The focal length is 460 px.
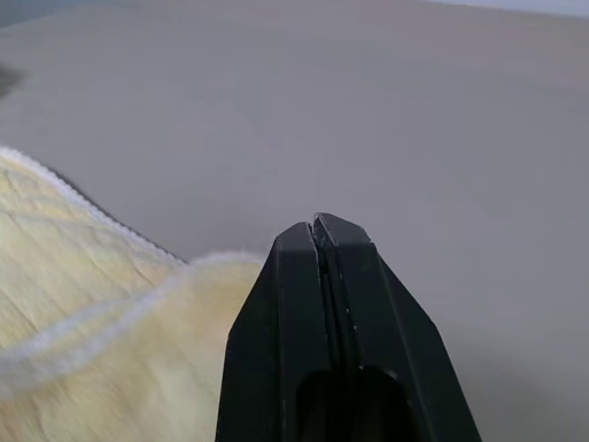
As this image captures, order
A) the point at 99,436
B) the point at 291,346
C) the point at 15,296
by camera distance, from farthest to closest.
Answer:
1. the point at 15,296
2. the point at 99,436
3. the point at 291,346

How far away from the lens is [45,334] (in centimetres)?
19.2

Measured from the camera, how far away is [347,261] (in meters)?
0.074

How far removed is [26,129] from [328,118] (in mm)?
252

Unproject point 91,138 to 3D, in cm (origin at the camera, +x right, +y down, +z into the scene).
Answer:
(-15.8, -6.4, 34.1)

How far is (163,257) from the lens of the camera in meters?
0.230

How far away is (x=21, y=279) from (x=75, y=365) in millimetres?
73

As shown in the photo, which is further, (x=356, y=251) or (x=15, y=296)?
(x=15, y=296)

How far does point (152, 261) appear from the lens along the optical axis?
228 millimetres

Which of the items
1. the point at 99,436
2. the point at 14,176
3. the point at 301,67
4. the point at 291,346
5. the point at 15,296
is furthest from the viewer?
the point at 301,67

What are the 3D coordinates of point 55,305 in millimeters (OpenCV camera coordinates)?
(-111, 40, 205)

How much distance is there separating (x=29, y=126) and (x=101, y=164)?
4.45 inches

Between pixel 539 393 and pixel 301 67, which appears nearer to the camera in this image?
pixel 539 393

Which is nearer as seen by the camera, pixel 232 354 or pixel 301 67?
pixel 232 354

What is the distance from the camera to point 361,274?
0.072 metres

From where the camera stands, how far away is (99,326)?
0.193 meters

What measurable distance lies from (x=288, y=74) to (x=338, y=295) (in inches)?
14.40

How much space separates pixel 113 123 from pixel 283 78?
0.151 metres

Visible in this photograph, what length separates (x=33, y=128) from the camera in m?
0.366

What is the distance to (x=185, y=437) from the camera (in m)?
0.153

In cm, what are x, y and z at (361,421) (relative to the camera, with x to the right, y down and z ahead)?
(0.9, 2.8, 6.3)

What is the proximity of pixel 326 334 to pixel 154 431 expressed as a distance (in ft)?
0.392

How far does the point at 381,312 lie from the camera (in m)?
0.066
